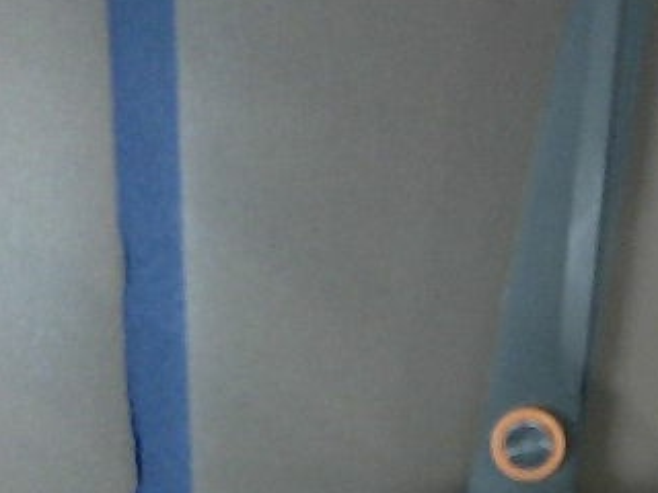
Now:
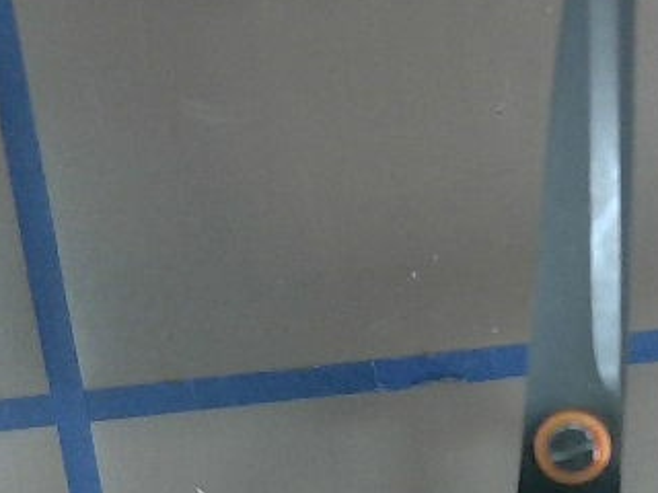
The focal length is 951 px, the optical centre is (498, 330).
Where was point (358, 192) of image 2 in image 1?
out of view
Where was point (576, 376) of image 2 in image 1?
moved
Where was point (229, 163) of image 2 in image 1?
out of view
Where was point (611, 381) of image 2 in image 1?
moved
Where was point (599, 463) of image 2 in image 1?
moved
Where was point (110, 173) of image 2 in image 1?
out of view
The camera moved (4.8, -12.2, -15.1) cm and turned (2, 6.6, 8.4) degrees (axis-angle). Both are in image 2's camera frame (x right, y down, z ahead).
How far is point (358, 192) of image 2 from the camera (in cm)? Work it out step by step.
Match in image 1: out of view, so can't triangulate
Depth ~ 27.4 cm
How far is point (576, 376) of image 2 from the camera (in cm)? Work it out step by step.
Match in image 1: it moved, so can't triangulate
Depth ~ 13.9 cm
